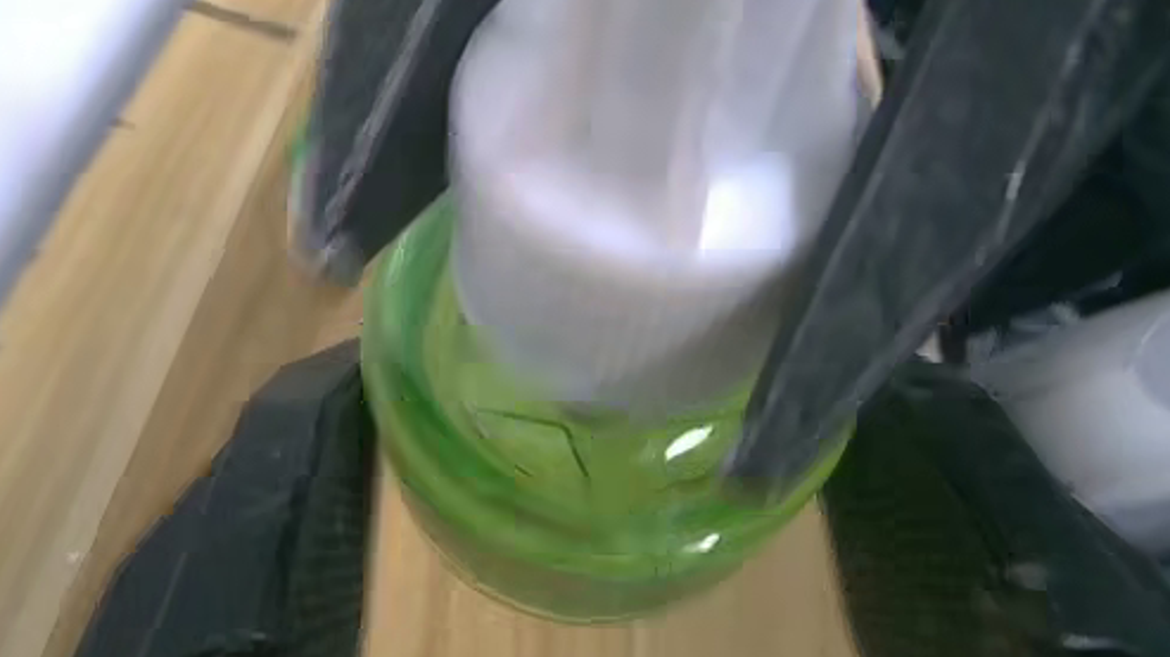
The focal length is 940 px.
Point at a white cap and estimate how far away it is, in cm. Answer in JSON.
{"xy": [653, 96], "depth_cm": 5.2}
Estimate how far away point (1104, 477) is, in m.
0.347
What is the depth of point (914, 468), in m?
0.067
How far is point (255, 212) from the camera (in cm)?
30.6
